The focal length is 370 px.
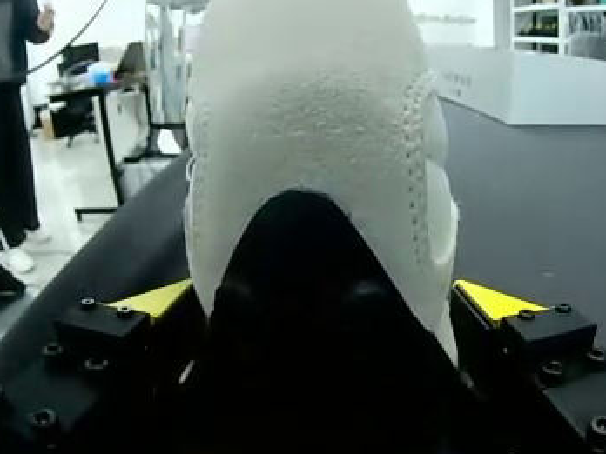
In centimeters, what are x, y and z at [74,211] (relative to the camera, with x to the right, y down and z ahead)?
(-148.0, -3.5, 206.1)

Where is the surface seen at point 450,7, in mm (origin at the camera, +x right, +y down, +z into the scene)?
(1855, -2709, 3765)

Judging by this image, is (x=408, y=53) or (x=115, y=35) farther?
(x=115, y=35)

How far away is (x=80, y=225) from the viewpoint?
1.899m

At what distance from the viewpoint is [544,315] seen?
0.073 metres

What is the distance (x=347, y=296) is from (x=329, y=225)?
15 mm

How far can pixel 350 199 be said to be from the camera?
0.246 feet

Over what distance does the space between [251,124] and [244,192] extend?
1.5 cm

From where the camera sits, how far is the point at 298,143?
0.074 metres

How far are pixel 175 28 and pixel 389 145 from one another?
224.9cm

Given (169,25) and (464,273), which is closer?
(464,273)

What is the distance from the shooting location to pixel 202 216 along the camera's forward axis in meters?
0.084

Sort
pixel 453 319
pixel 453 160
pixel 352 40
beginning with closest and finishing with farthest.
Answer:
pixel 352 40
pixel 453 319
pixel 453 160

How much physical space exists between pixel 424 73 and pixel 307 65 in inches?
1.07

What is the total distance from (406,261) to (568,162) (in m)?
0.308

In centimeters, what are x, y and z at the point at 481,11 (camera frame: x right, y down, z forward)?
(231.5, -271.4, 374.7)

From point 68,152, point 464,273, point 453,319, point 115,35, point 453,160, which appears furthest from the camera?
point 115,35

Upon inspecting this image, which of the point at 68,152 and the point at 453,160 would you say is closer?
the point at 453,160

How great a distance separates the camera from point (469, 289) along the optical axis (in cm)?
10.3

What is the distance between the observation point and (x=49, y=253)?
5.330 feet

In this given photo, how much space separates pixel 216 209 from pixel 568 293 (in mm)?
150

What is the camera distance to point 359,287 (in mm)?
73

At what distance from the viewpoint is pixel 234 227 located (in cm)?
8.1
